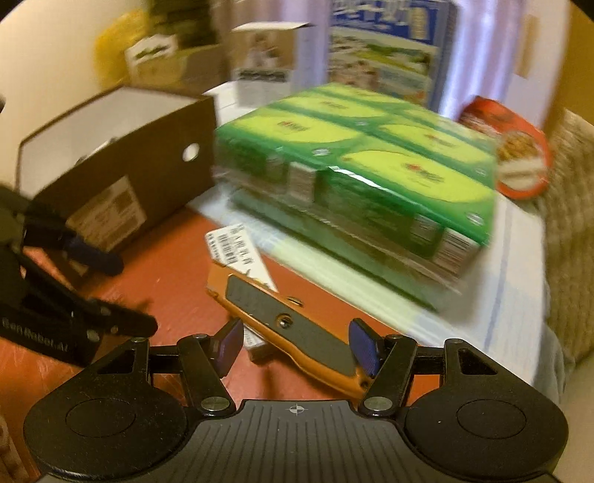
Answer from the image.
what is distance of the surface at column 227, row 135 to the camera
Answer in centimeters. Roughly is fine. ~25 cm
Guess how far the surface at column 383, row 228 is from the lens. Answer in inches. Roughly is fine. ~8 in
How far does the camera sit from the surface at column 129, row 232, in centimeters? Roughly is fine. ~27 cm
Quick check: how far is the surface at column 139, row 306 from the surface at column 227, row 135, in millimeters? ~186 mm
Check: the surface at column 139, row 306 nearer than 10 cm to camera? no
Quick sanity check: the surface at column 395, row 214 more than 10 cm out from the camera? yes
